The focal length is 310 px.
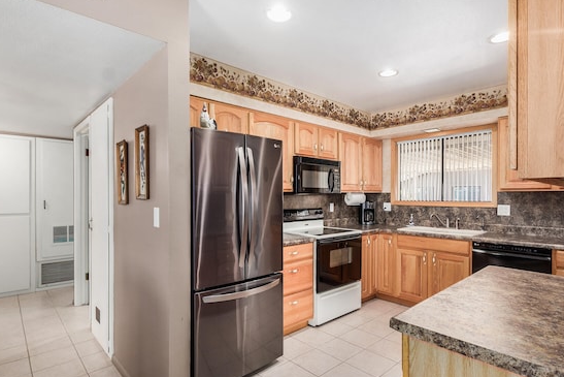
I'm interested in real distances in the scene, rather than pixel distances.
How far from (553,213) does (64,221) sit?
6.09 meters

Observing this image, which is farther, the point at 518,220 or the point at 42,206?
the point at 42,206

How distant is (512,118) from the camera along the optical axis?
764 millimetres

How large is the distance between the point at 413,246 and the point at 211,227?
2574 mm

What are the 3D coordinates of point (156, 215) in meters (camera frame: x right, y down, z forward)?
(-0.77, 0.17, 1.91)

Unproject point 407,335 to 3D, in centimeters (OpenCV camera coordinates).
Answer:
(43, 50, 104)

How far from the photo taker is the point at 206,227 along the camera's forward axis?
6.55 ft

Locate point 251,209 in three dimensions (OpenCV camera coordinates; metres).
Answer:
(-0.23, 0.15, 2.26)

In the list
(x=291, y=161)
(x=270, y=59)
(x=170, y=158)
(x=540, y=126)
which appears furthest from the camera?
(x=291, y=161)

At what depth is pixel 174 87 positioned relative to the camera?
70.4 inches

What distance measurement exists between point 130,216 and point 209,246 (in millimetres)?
702

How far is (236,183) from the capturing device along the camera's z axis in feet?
7.14

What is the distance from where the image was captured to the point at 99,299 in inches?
112

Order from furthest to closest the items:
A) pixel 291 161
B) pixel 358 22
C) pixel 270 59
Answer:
pixel 291 161 > pixel 270 59 > pixel 358 22

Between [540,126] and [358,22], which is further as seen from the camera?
[358,22]

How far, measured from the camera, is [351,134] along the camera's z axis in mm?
4097

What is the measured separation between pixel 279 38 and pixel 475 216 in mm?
3067

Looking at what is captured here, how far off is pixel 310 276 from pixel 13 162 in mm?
4165

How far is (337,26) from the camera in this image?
220cm

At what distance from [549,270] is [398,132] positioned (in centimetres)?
222

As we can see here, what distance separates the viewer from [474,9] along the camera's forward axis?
201 centimetres

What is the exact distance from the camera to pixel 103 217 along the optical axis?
275 cm
